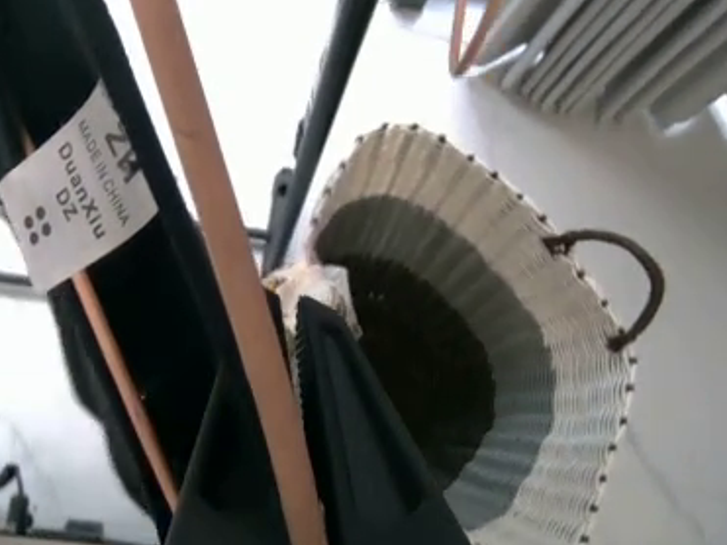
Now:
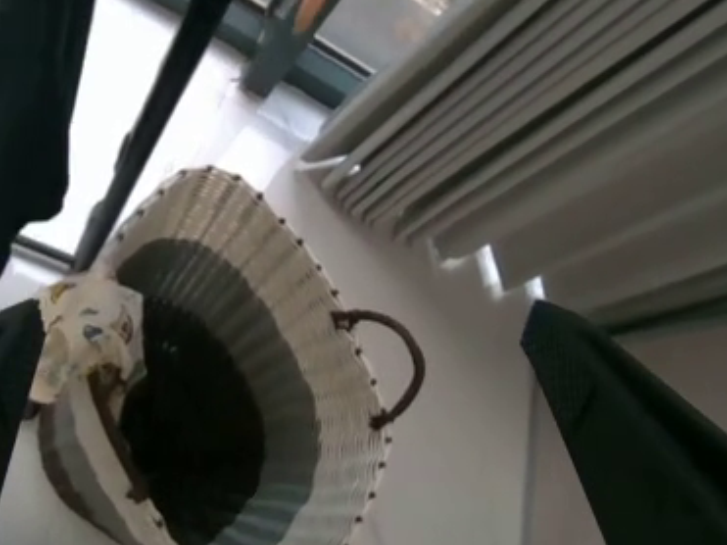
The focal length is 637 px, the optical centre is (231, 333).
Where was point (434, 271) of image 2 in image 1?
[657, 142]
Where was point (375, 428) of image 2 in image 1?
[614, 349]
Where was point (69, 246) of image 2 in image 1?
[262, 221]
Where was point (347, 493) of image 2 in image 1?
[595, 420]
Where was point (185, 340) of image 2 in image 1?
[390, 286]
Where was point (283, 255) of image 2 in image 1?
[478, 191]
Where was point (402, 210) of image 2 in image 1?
[603, 88]
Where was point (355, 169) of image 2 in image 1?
[539, 57]
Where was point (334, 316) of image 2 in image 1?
[546, 242]
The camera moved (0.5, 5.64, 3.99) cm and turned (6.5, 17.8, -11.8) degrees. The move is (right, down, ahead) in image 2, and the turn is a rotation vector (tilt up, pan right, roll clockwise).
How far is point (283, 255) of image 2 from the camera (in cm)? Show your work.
Match in image 1: (478, 191)
Lens distortion: small
Corrected for the turn = (478, 191) rotated by (-6.5, -17.8, 11.8) degrees = (282, 302)
Parallax in y = 302 - 255 = 47 px
Pixels from centre = 302 - 333 = -31 px
Depth = (focal length * move down - pixels from centre * move ahead) / parallax = (637 * 5.64 - (-31) * 3.99) / 47 = (3592.68 - (-123.69)) / 47 = 3716.37 / 47 = 79.1 cm
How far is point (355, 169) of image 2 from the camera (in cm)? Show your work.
Match in image 1: (539, 57)
Lens distortion: small
Corrected for the turn = (539, 57) rotated by (-6.5, -17.8, 11.8) degrees = (350, 202)
Parallax in y = 202 - 169 = 33 px
Pixels from centre = 202 - 333 = -131 px
Depth = (focal length * move down - pixels from centre * move ahead) / parallax = (637 * 5.64 - (-131) * 3.99) / 33 = (3592.68 - (-522.69)) / 33 = 4115.37 / 33 = 124.7 cm
